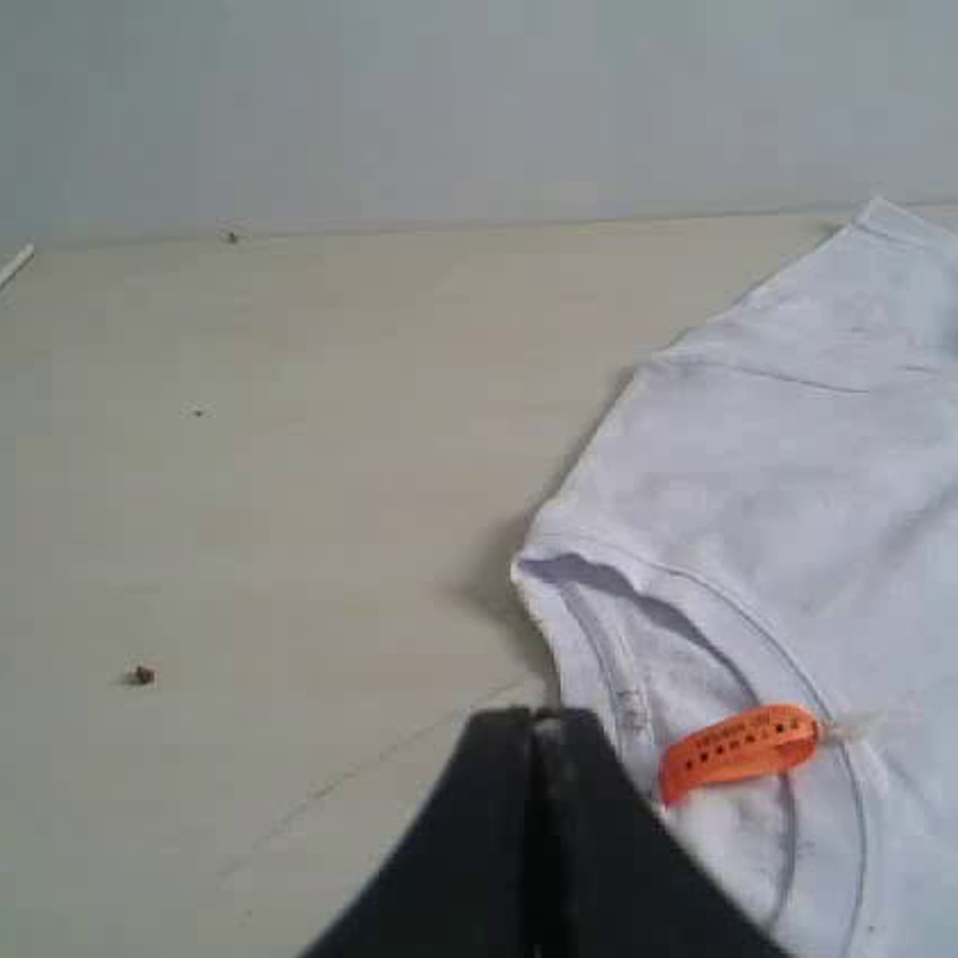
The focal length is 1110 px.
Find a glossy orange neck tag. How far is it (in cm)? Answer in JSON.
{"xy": [768, 738], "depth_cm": 32.5}
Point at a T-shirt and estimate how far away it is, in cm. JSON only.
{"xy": [920, 493], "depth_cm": 43.4}
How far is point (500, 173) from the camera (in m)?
0.668
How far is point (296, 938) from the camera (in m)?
0.296
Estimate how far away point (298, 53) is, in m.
0.626
